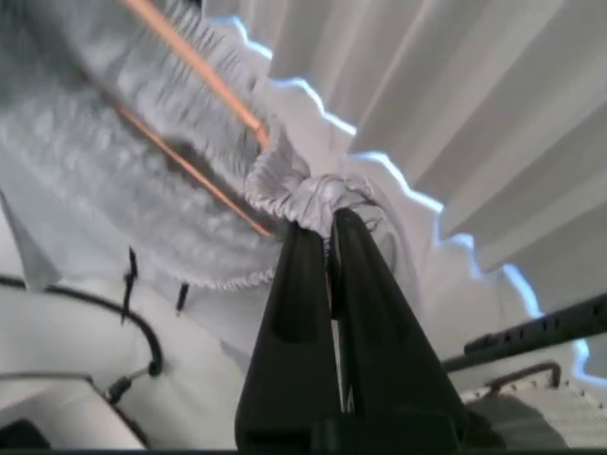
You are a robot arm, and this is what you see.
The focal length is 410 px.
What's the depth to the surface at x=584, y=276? 112.7cm
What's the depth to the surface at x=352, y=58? 127.7cm
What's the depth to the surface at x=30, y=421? 64.9cm
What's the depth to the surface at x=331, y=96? 142.5cm
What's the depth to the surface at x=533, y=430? 85.9cm
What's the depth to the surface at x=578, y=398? 72.4cm
